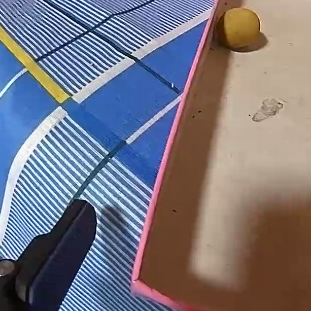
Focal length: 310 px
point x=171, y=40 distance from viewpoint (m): 0.187
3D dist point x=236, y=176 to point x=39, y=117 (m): 0.101
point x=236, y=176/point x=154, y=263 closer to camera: point x=154, y=263
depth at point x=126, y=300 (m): 0.125
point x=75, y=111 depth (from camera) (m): 0.153
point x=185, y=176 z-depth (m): 0.136
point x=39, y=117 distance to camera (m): 0.153
